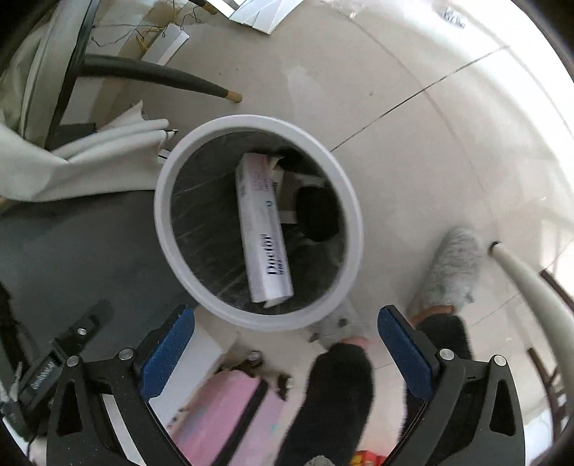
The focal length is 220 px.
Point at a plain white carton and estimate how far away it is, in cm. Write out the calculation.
Pixel: (262, 235)
Endpoints: (241, 233), (280, 226)
Size in pixels = sqrt((280 - 241)^2 + (233 - 226)^2) = 40 px
Actual size: about 5.1 cm
Depth = focal length * actual size / size in pixels = 220 * 5.1 / 40 = 28.1 cm
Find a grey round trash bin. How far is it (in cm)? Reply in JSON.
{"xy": [196, 198], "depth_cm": 28.3}
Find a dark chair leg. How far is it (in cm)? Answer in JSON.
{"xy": [166, 78], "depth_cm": 21.0}
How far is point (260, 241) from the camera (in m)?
0.26
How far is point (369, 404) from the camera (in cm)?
32.7
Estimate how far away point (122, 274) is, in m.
0.35
